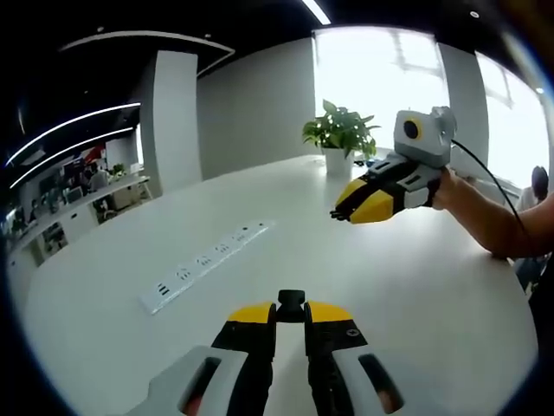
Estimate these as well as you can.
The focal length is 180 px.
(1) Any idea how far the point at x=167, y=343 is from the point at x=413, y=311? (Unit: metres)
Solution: 0.286 metres
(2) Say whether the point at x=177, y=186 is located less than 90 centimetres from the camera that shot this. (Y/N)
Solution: N
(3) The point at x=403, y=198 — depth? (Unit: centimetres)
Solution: 16.4 centimetres
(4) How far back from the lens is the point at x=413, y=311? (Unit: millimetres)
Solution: 161 millimetres
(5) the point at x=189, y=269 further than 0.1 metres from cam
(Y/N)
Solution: Y
